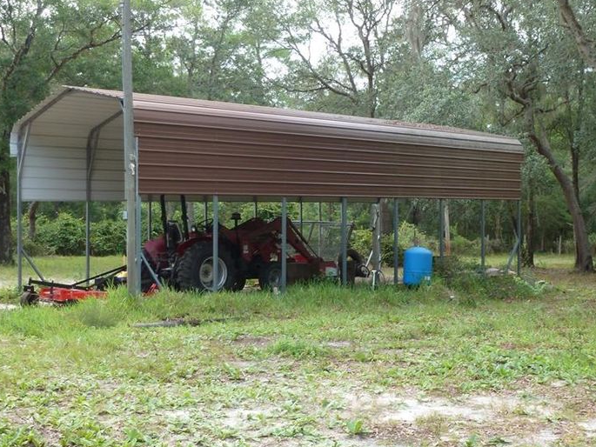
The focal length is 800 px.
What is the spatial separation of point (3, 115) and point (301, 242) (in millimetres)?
10525

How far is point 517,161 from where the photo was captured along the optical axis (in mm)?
18288

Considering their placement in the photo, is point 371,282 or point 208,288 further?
point 371,282

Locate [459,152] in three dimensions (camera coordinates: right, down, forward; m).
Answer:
(3.44, -1.51, 16.79)

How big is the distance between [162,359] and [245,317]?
11.0ft

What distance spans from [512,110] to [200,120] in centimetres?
1247

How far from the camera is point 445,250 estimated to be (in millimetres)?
24650

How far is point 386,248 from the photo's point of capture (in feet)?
76.5

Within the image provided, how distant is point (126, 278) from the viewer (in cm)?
1321

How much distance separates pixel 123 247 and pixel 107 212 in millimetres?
3886

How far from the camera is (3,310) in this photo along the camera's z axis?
11.1 metres

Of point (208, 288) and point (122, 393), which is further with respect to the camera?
point (208, 288)

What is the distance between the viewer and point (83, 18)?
73.8 ft

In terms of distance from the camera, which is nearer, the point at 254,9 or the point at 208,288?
the point at 208,288

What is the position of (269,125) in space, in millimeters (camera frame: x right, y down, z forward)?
(-485, -1665, 13608)

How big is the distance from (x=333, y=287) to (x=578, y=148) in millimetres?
12278

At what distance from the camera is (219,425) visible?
215 inches

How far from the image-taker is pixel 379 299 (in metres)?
12.9

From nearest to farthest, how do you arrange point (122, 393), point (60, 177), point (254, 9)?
1. point (122, 393)
2. point (60, 177)
3. point (254, 9)

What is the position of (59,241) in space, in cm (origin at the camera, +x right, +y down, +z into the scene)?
(-933, 70, 3176)

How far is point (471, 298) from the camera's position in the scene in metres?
13.3

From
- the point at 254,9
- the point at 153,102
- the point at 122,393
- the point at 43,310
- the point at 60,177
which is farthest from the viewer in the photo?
the point at 254,9

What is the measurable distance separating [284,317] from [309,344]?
264cm
